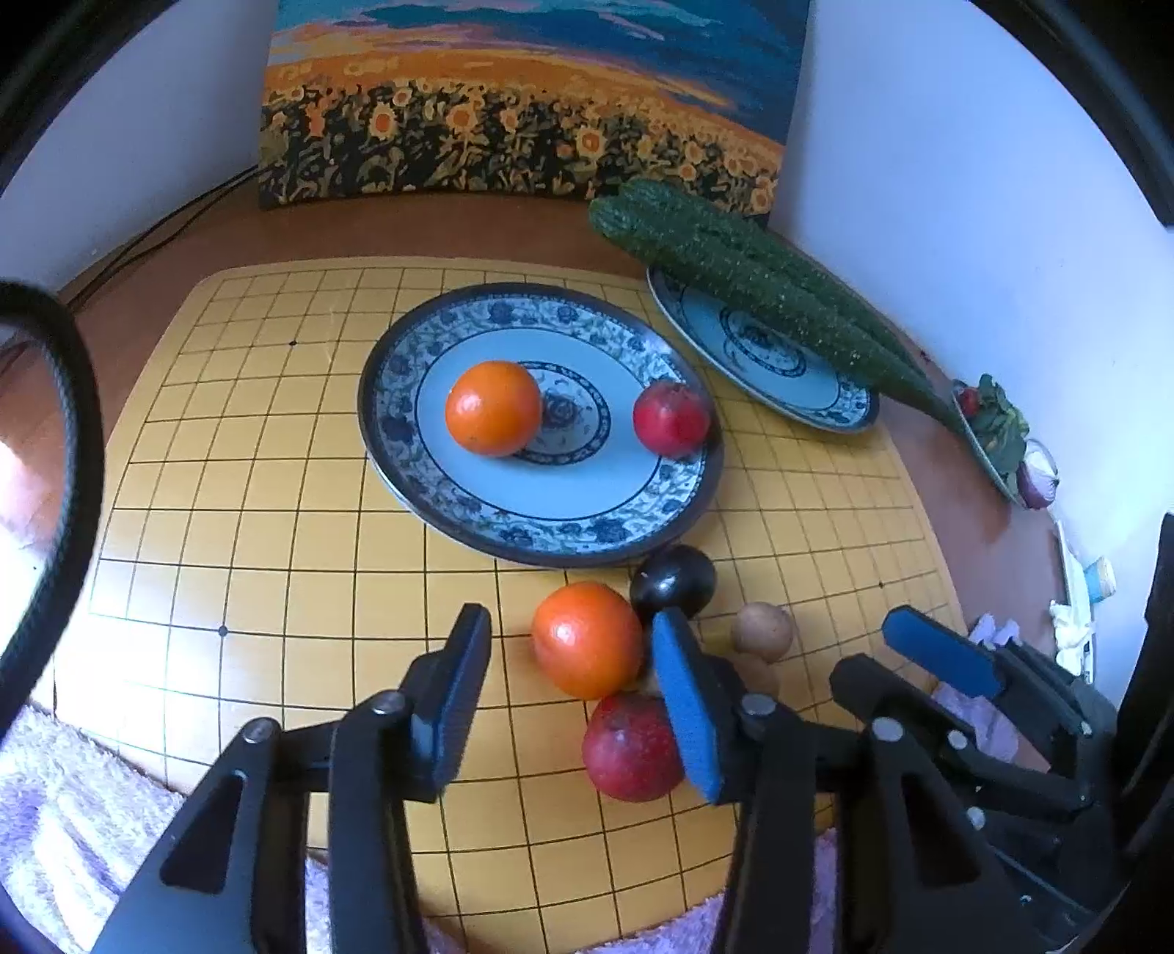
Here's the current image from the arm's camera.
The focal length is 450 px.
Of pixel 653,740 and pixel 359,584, pixel 359,584 is lower.
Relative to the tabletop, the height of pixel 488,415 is 0.03 meters.
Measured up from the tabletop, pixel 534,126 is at 0.06 meters.
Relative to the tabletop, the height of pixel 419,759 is 0.06 meters.
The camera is 0.14 meters above the tabletop.
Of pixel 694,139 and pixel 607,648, pixel 607,648 is lower.
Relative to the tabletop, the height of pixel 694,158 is 0.06 meters.
